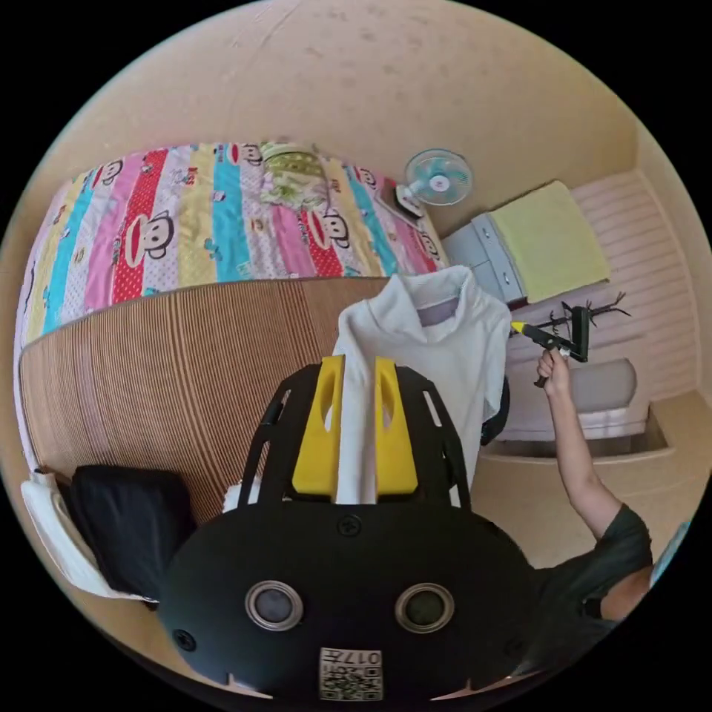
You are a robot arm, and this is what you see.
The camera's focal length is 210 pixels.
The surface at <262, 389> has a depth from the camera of 0.54 m.
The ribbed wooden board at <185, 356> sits 0.43 m from the camera.
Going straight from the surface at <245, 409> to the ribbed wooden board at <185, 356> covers 0.22 m.
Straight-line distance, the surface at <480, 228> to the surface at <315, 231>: 2.04 m.
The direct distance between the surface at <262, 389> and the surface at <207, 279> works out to 0.37 m.
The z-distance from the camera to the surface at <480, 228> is 1.78 m.
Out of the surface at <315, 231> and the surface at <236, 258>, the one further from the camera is the surface at <315, 231>.
